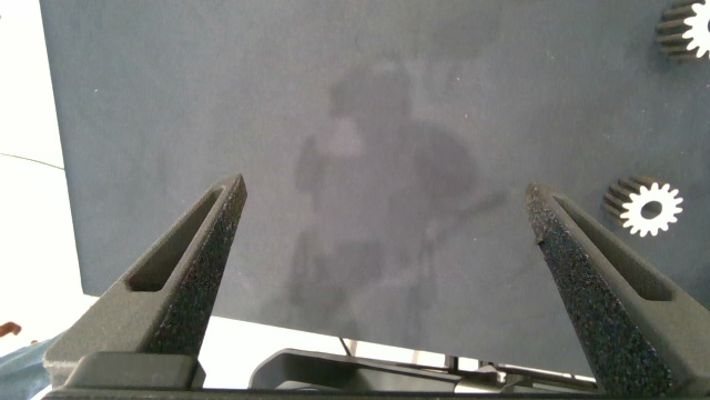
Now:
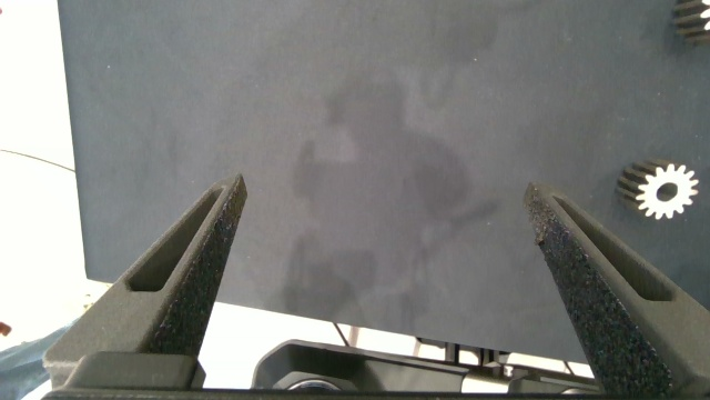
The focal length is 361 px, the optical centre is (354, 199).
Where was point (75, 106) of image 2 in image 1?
[66, 128]
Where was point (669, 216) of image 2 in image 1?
[654, 233]
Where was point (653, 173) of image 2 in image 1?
[638, 192]
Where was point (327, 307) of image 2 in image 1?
[318, 320]
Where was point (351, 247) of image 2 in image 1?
[339, 262]
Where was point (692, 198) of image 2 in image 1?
[677, 216]
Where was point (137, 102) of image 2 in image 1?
[125, 124]
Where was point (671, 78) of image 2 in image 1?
[656, 95]
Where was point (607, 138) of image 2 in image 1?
[592, 155]
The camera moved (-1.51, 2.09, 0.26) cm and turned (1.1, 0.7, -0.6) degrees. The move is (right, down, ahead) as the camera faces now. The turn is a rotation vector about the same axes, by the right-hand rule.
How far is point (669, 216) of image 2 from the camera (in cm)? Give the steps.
Same point in image 1: (654, 233)
Lens distortion: small
With the camera's turn undone = (654, 233) rotated by (-1.1, -0.7, 0.6) degrees = (647, 243)
Disparity in y = 243 - 216 = 27 px
Pixels from centre = 243 - 199 = 44 px
Depth = (focal length × move down - pixels from centre × move ahead) / disparity = (361 × 2.09 - 44 × 0.26) / 27 = (754.49 - 11.44) / 27 = 743.05 / 27 = 27.5 cm
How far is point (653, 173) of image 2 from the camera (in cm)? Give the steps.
Same point in image 1: (638, 192)
Lens distortion: small
With the camera's turn undone = (638, 192) rotated by (-1.1, -0.7, 0.6) degrees = (631, 202)
Disparity in y = 202 - 173 = 29 px
Pixels from centre = 202 - 199 = 3 px
Depth = (focal length × move down - pixels from centre × move ahead) / disparity = (361 × 2.09 - 3 × 0.26) / 29 = (754.49 - 0.78) / 29 = 753.71 / 29 = 26.0 cm
